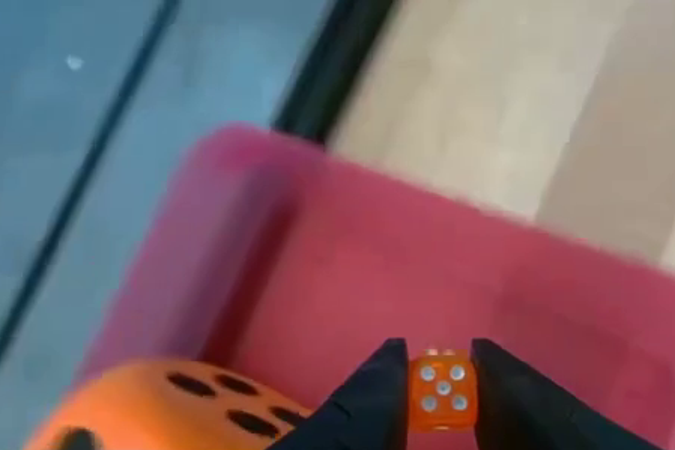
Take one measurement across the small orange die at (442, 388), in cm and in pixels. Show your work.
Actual size ≈ 1.5 cm
Edge pixels: (442, 351), (442, 429)
Apparent size = 429 - 351 = 78 px
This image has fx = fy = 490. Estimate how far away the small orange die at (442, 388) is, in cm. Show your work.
Distance from the camera = focal length × actual size / apparent size = 490 × 1.5 / 78 = 9.4 cm
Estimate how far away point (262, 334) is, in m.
0.204
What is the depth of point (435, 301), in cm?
19.1
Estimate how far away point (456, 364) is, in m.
0.096
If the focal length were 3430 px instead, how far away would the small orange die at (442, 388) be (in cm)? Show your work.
Distance from the camera = focal length × actual size / apparent size = 3430 × 1.5 / 78 = 66.0 cm
